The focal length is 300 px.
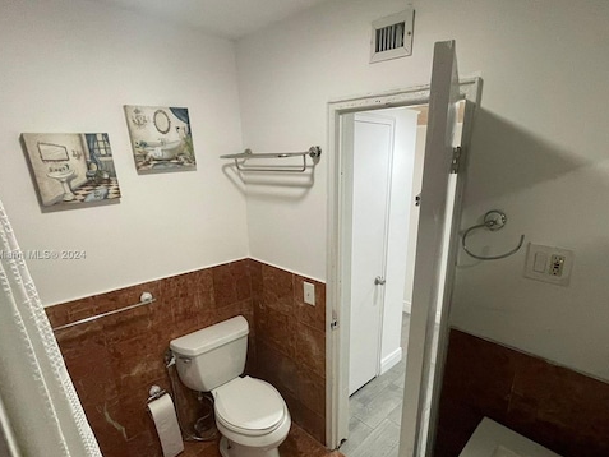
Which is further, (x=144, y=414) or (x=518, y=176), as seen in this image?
(x=144, y=414)

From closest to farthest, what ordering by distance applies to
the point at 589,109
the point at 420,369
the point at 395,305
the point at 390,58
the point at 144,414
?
the point at 420,369, the point at 589,109, the point at 390,58, the point at 144,414, the point at 395,305

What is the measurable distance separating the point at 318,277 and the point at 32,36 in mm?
1482

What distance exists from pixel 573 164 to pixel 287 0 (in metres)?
1.23

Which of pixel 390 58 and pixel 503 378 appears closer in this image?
pixel 503 378

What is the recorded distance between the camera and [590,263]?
0.81 metres

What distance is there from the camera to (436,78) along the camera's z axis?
56 cm

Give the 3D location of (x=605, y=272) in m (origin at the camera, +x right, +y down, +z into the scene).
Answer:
(0.88, 0.13, 0.79)

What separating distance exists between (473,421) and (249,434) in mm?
1030

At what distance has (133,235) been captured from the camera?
5.18 ft

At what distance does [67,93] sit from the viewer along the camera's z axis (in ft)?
4.52

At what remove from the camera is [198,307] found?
180cm

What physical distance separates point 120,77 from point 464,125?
1460 mm

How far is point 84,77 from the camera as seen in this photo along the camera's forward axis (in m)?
1.41

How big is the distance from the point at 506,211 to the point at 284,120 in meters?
1.12

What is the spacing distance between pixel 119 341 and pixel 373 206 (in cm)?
161

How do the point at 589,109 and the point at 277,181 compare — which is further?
the point at 277,181

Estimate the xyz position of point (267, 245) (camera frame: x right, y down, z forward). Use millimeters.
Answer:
(-211, 119, 1866)

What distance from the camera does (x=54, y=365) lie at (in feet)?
1.33

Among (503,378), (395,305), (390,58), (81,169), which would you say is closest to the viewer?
(503,378)

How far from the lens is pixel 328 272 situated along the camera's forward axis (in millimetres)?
1518

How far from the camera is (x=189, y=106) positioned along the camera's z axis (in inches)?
66.2

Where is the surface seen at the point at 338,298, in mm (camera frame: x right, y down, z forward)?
(191, 374, 1540)
